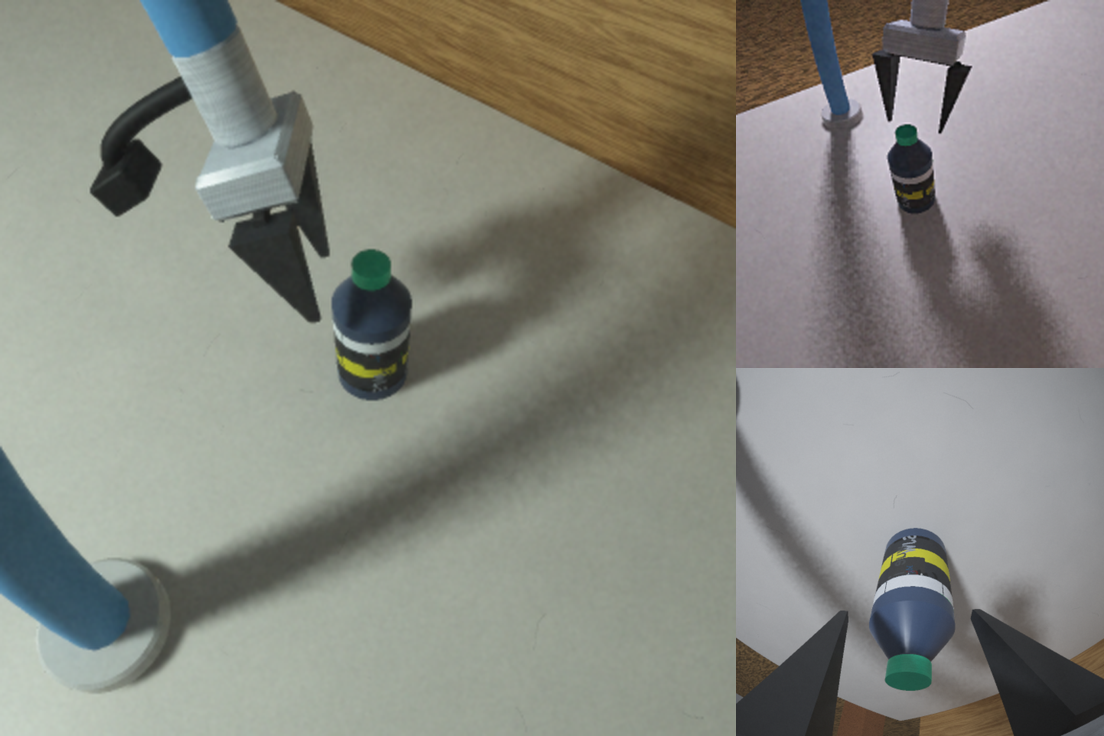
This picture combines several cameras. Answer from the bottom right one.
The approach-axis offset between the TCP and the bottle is 1.7 cm.
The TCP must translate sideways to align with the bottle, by 0.3 cm to the right.
